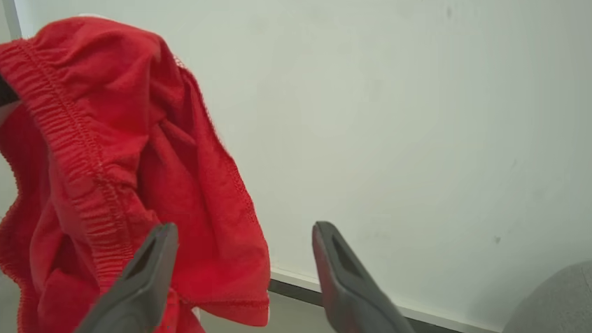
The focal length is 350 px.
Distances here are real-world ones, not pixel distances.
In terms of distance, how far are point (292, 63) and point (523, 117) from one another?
361mm

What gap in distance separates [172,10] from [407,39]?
0.43 metres

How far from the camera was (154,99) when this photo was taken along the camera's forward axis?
0.572 feet

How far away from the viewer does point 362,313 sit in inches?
2.80

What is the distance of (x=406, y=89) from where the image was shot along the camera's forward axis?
57.1 centimetres

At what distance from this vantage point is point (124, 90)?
0.510ft

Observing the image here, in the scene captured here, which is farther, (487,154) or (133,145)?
(487,154)

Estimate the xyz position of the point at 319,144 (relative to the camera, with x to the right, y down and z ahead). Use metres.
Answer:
(0.043, -0.039, 0.642)

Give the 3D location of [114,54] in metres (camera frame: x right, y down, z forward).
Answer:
(-0.085, -0.053, 0.159)

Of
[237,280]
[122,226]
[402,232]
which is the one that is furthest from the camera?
[402,232]

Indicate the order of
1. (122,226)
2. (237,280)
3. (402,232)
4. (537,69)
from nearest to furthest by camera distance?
1. (122,226)
2. (237,280)
3. (537,69)
4. (402,232)

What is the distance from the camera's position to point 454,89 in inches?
21.59

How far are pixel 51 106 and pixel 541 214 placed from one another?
0.65 meters

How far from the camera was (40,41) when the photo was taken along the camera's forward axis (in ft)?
0.49

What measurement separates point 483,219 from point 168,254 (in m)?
0.60

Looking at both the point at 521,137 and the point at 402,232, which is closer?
the point at 521,137

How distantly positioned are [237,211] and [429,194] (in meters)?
0.49

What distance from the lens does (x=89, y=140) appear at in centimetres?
14.1

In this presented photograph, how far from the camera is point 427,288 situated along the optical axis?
644 mm

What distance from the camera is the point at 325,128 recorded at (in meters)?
0.63

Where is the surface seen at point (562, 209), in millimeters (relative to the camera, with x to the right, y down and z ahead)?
(404, 66, 537)

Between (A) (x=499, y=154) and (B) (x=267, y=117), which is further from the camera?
(B) (x=267, y=117)

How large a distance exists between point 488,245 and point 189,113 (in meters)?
0.58
